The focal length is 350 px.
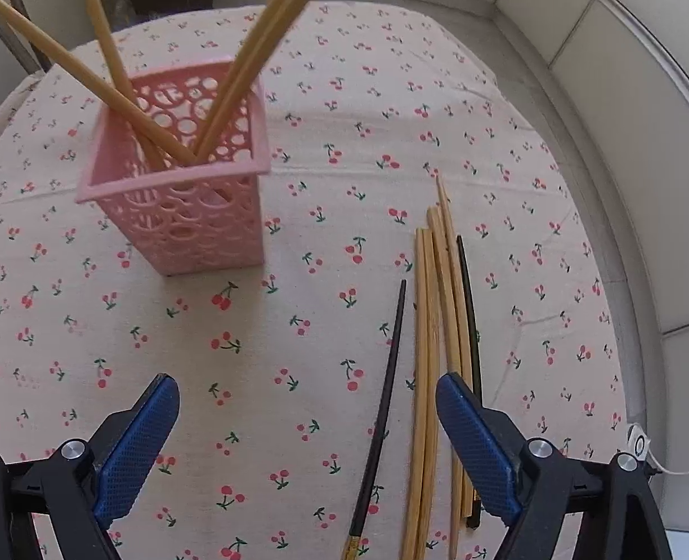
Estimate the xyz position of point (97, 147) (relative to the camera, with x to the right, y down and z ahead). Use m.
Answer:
(-0.100, -0.056, 0.109)

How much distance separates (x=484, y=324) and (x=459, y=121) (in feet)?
0.58

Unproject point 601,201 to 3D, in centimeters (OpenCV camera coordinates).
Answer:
(65.3, -19.6, 68.2)

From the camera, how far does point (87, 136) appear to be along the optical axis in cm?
21.5

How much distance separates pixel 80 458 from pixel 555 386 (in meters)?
0.27

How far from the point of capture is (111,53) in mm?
108

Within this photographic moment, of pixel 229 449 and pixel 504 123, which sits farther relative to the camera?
pixel 504 123

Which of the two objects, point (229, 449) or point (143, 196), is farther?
point (229, 449)

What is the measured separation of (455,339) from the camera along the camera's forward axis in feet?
0.68

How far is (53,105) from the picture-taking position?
8.87 inches

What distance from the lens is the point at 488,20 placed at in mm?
919

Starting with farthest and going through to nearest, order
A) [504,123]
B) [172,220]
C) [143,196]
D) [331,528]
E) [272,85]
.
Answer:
1. [504,123]
2. [272,85]
3. [331,528]
4. [172,220]
5. [143,196]

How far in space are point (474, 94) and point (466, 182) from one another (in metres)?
0.12

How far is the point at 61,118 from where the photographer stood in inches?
8.66

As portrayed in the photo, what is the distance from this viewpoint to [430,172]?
25.4cm

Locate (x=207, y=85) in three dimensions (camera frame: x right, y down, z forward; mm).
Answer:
(-66, -99, 145)

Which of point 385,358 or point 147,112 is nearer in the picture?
point 147,112

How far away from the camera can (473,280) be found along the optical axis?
23.0 centimetres

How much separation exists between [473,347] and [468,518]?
11.4 cm

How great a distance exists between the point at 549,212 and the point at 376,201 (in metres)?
0.17

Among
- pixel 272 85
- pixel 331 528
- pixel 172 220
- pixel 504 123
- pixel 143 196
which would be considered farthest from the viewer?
pixel 504 123

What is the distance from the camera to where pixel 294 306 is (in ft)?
0.67

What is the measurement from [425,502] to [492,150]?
28.1 centimetres
